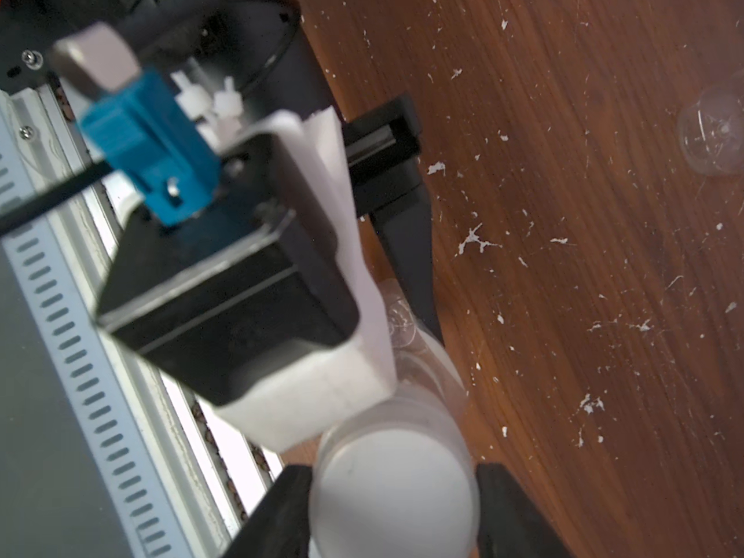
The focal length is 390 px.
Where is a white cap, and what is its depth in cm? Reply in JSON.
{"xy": [394, 511], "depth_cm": 8.4}
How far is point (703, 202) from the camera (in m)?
0.308
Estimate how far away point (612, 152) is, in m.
0.307
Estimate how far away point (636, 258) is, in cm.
30.6
